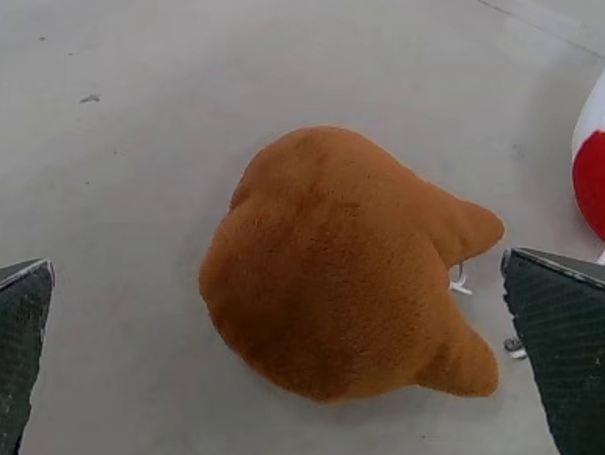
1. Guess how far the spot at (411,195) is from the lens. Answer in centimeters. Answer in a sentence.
The spot at (411,195) is at a depth of 19 centimeters.
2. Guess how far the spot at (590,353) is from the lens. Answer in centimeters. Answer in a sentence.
The spot at (590,353) is at a depth of 9 centimeters.
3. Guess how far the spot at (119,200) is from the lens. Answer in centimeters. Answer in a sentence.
The spot at (119,200) is at a depth of 22 centimeters.
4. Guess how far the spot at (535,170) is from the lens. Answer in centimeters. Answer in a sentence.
The spot at (535,170) is at a depth of 26 centimeters.
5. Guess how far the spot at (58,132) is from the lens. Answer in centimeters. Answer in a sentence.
The spot at (58,132) is at a depth of 24 centimeters.
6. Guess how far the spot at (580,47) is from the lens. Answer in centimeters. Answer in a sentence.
The spot at (580,47) is at a depth of 31 centimeters.
